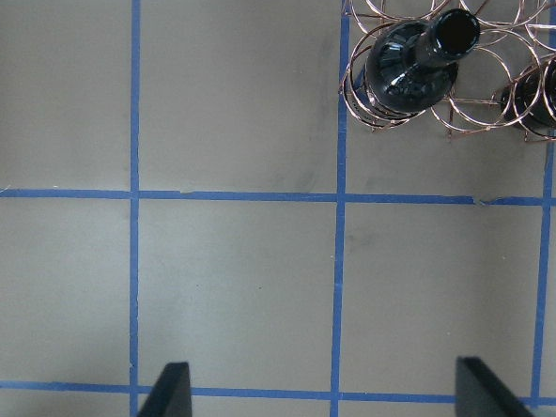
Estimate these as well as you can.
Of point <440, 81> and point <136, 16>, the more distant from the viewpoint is point <136, 16>.
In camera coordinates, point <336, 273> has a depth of 51.3 cm.
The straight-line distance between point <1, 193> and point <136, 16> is 26.7 cm.
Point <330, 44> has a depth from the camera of 49.5 cm.
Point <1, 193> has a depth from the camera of 53.2 cm.
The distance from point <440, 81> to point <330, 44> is 20.8 cm.
